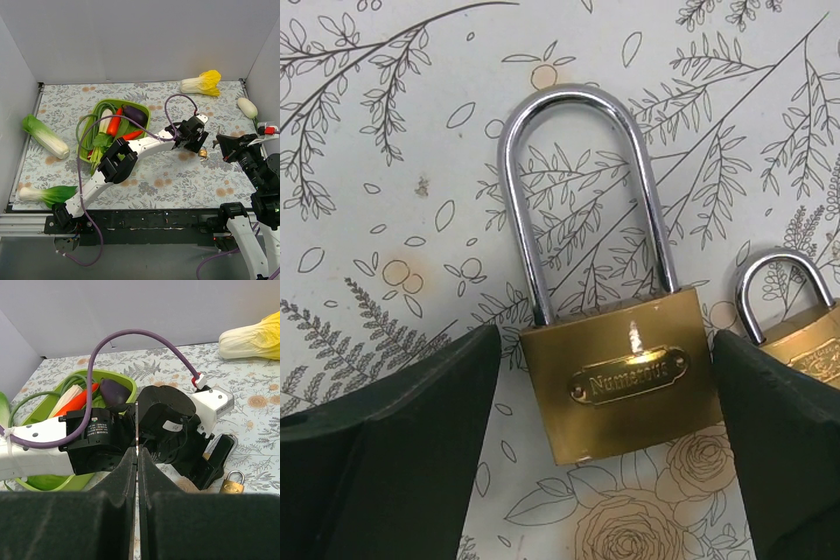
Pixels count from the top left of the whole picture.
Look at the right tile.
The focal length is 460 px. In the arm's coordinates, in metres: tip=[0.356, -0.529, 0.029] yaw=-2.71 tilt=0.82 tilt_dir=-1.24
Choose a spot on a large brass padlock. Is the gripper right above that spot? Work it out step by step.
Large brass padlock: at (621, 385)
Spot straight below the gripper: (604, 339)
Error right in the image ≈ 0.004 m
Error up in the image ≈ -0.012 m
Image right, in the arm's axes = (cos(yaw), sin(yaw)) = (cos(-2.71), sin(-2.71)) = (-0.908, -0.418)
Image up, in the arm's axes = (-sin(yaw), cos(yaw)) = (0.418, -0.908)
Move = error right × image right + error up × image up = 0.004 × (-0.908, -0.418) + (-0.012) × (0.418, -0.908) = (-0.009, 0.009) m
Goal = tip + move = (0.356, -0.529) + (-0.009, 0.009) = (0.347, -0.520) m
Distance to move = √((-0.009)² + 0.009²) = 0.013 m
Lined up (within 0.02 m)? 0.013 < 0.02, so yes
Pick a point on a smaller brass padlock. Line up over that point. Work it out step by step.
Smaller brass padlock: at (814, 344)
Spot straight below the gripper: (604, 339)
Error right in the image ≈ 0.068 m
Error up in the image ≈ -0.001 m
Image right, in the arm's axes = (cos(yaw), sin(yaw)) = (cos(-2.71), sin(-2.71)) = (-0.908, -0.418)
Image up, in the arm's axes = (-sin(yaw), cos(yaw)) = (0.418, -0.908)
Move = error right × image right + error up × image up = 0.068 × (-0.908, -0.418) + (-0.001) × (0.418, -0.908) = (-0.062, -0.028) m
Goal = tip + move = (0.356, -0.529) + (-0.062, -0.028) = (0.294, -0.557) m
Distance to move = √((-0.062)² + (-0.028)²) = 0.068 m
Lined up before the move (within 0.02 m)? 0.068 ≥ 0.02, so no
